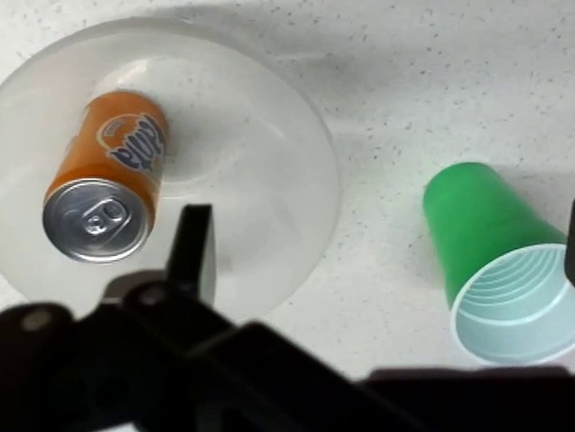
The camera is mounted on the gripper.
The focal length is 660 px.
How wide does the can located at column 117, row 169 measure?
(A) 0.9 inches
(B) 2.0 inches
(C) 1.4 inches
=> (B) 2.0 inches
Which of the bowl located at column 262, row 196 or the can located at column 117, row 169 is the shorter distance from the camera?
(A) the can
(B) the bowl
=> (A) the can
